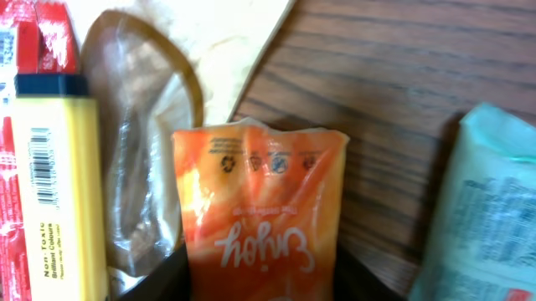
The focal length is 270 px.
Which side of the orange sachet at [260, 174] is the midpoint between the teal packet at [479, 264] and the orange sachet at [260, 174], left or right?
right
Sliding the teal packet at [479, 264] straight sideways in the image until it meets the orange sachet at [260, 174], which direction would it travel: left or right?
left
